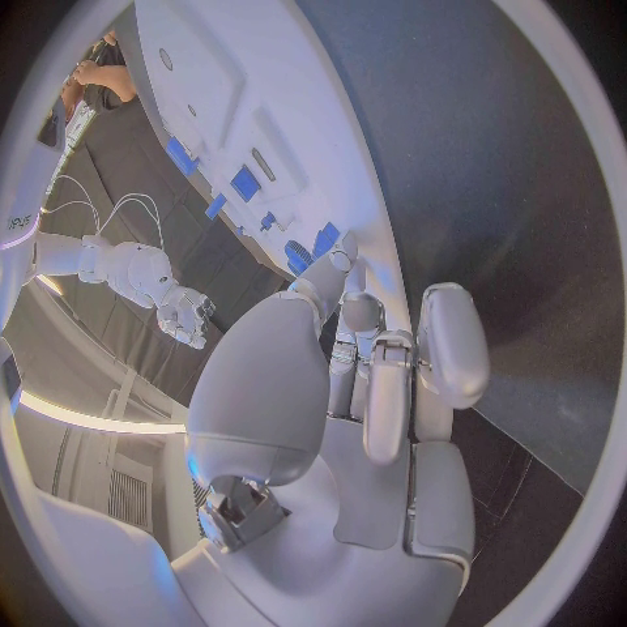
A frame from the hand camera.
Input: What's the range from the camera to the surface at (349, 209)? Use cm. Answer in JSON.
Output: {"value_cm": 10.4}
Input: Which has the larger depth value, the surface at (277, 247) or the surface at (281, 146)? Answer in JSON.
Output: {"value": "surface at (277, 247)"}
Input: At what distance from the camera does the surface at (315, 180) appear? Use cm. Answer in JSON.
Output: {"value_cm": 10.3}
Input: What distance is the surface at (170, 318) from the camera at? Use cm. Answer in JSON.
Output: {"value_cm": 26.1}
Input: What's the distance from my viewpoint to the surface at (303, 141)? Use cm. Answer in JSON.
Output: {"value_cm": 8.2}
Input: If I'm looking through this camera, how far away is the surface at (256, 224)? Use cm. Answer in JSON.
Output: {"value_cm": 25.6}
